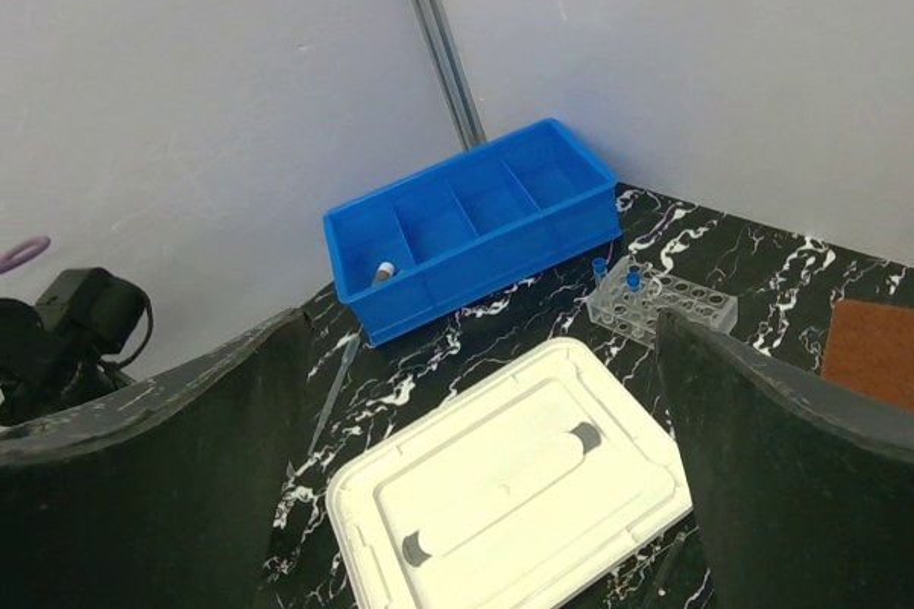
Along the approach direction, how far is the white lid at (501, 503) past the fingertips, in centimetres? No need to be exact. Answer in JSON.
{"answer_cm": 9}

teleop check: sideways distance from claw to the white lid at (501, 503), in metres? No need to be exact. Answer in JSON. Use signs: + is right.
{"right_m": 0.01}

